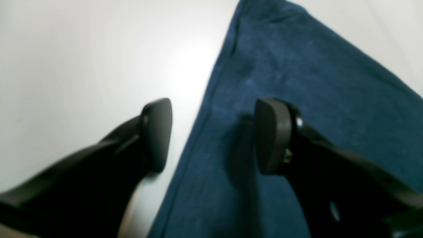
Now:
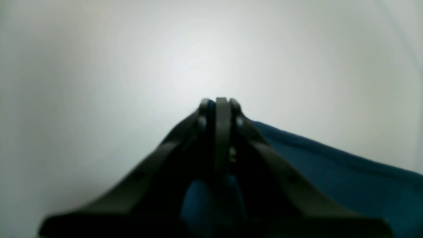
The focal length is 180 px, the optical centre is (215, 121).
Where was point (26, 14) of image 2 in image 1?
[48, 29]
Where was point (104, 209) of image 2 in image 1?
on the gripper
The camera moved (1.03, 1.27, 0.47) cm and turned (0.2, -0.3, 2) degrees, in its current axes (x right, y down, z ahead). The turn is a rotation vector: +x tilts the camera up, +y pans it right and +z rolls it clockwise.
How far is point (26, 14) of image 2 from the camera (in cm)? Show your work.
In image 1: (48, 29)
Lens distortion: too large to triangulate
Depth ≈ 11.1 cm
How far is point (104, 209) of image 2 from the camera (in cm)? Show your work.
In image 1: it moves with the camera, so can't triangulate
Depth ≈ 4.9 cm
